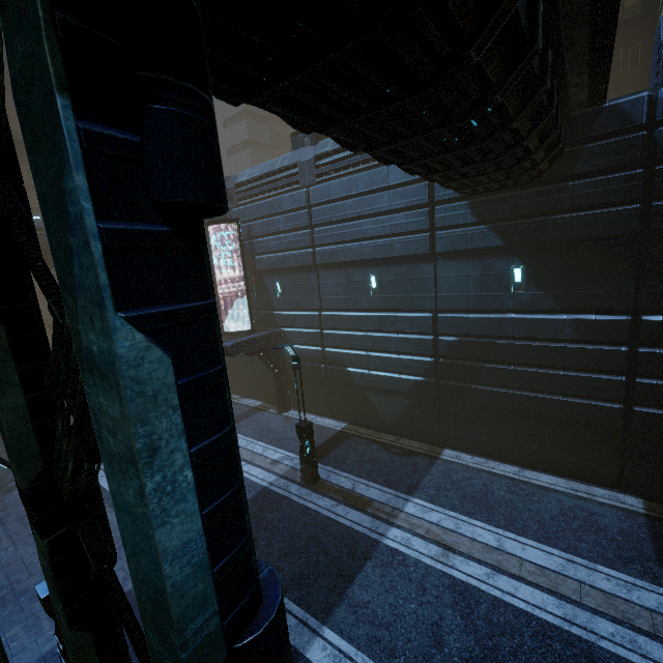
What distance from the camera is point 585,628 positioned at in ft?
23.6

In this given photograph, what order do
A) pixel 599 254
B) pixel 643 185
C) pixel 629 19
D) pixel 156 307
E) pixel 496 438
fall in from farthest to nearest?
pixel 629 19 > pixel 496 438 > pixel 599 254 > pixel 643 185 > pixel 156 307

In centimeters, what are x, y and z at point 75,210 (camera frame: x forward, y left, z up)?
(89, 69, 32)

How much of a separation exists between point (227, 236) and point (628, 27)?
28777 mm

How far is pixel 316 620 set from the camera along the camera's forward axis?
310 inches

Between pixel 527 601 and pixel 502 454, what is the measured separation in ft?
19.2

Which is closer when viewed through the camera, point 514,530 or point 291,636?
point 291,636

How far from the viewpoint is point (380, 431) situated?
16.3 m

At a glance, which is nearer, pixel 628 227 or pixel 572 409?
pixel 628 227

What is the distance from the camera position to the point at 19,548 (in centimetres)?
1092

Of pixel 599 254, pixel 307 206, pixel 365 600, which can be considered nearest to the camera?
pixel 365 600

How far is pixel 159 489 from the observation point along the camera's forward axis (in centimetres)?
106

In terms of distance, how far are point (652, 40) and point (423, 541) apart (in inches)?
1237

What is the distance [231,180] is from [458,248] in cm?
1448

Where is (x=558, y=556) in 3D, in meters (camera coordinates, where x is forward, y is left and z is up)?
(8.91, -6.11, -6.05)

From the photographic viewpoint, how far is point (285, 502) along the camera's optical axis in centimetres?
1193

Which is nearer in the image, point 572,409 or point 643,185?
point 643,185

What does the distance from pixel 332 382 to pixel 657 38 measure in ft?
54.5

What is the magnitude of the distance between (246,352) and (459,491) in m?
11.2

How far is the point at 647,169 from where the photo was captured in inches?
365

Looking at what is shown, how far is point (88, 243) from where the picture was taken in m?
0.88

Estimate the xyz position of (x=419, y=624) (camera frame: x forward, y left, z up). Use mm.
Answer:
(7578, -2001, -6690)

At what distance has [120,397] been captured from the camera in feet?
3.19
